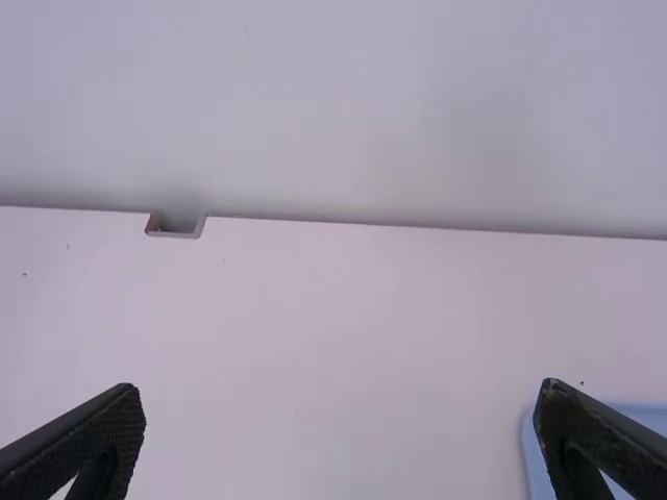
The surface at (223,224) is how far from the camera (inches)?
18.2 in.

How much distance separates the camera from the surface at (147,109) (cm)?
38.0 cm.

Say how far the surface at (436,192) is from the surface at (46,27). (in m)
0.374 m.

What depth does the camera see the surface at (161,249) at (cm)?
44.3 cm.

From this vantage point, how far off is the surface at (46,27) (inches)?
12.7 in.

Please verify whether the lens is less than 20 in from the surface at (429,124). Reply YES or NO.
YES.

